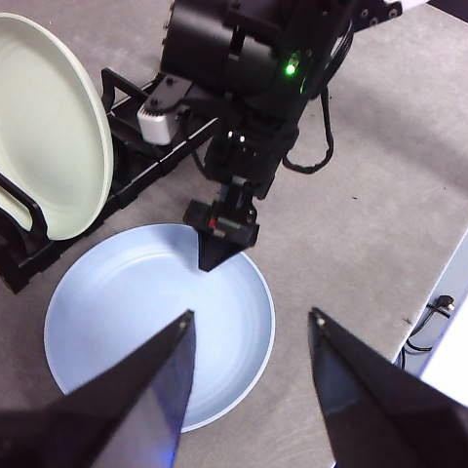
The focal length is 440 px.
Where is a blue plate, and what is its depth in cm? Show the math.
Position in the image: (137, 280)
Edge pixels: (58, 287), (268, 355)
Apparent span = √((268 − 58)² + (355 − 287)²) = 221 px
Real span ≈ 19.9 cm
Distance from the camera = focal length × real span / apparent span = 440 × 19.9 / 221 = 39.6 cm
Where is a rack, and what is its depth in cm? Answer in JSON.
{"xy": [18, 253], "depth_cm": 42.0}
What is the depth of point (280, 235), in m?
0.489
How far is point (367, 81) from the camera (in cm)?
66.8
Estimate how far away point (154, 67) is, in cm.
62.6
